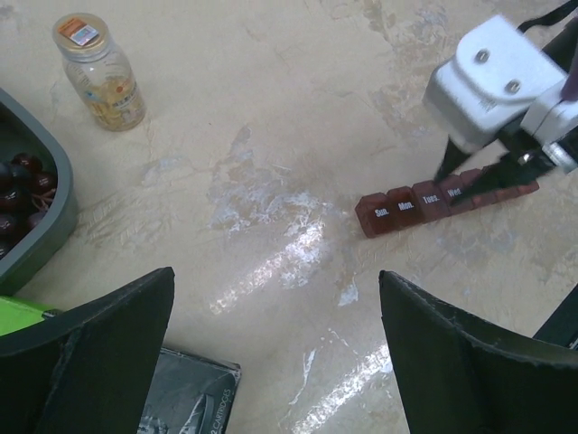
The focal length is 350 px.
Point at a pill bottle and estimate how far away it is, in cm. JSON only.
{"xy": [97, 67], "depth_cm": 27.7}
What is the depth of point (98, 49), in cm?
26.8
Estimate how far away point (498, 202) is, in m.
0.379
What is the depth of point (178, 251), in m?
0.311
